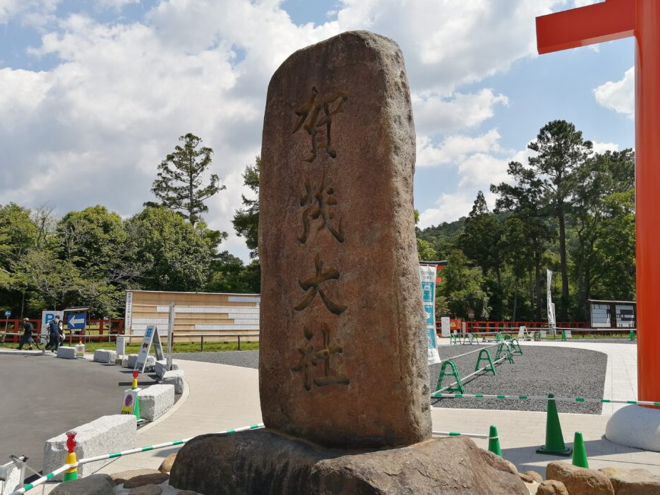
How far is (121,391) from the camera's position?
11.8 metres

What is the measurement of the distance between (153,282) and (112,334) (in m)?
5.95

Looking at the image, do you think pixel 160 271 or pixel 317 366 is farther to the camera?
pixel 160 271

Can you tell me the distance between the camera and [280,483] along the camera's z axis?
3660mm

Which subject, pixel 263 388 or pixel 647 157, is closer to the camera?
pixel 263 388

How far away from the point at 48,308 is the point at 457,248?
3524 centimetres

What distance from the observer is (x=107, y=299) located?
28073 mm

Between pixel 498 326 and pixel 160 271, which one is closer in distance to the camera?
pixel 160 271

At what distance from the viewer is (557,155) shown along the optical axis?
45.0 meters

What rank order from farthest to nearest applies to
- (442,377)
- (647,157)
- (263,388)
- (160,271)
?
1. (160,271)
2. (442,377)
3. (647,157)
4. (263,388)

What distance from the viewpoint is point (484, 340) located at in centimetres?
2975

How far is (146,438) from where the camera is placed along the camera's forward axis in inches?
289

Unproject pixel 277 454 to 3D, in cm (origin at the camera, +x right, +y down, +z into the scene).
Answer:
(-38, 149, 382)

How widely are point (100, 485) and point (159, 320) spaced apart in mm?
18231

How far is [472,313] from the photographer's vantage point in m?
40.4

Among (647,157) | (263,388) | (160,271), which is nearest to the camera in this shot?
(263,388)

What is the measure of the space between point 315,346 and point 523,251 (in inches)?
1778

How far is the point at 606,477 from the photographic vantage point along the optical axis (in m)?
4.20

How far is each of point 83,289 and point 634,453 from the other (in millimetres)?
26882

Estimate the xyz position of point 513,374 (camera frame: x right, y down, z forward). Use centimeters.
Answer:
(488, 337, 1412)

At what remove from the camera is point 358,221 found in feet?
13.4

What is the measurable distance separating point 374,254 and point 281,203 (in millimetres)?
1062

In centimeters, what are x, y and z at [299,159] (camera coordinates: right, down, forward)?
(-26, -76, 453)
